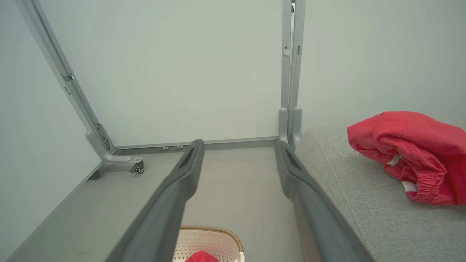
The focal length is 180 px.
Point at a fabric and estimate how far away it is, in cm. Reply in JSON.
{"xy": [395, 134], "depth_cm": 24.5}
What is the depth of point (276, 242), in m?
0.557
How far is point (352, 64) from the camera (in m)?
0.720
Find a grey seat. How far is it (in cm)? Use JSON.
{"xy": [408, 230], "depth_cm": 22.2}
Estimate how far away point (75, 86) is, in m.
0.807
